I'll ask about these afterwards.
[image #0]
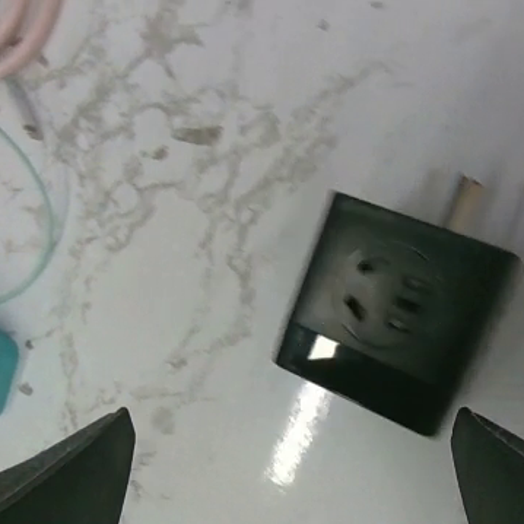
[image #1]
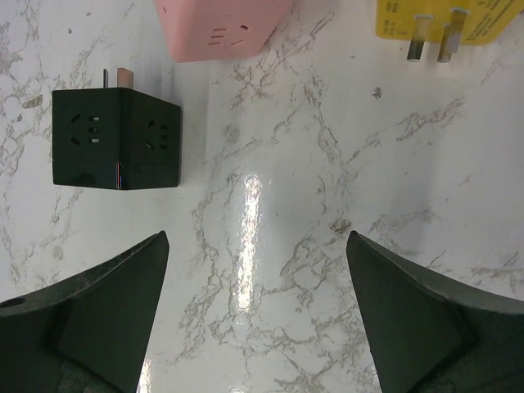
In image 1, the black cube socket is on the left.
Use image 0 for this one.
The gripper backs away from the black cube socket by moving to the left.
